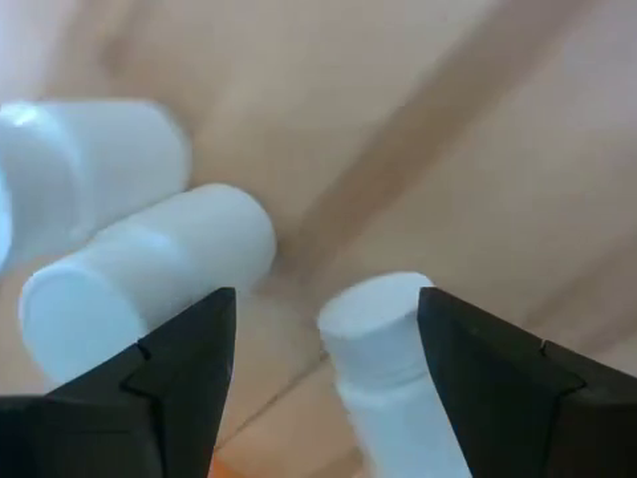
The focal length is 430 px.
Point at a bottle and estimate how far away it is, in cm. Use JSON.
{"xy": [8, 181], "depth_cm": 9.2}
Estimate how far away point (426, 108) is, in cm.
12.8
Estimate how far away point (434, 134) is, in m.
0.129
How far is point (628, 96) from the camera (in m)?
0.113
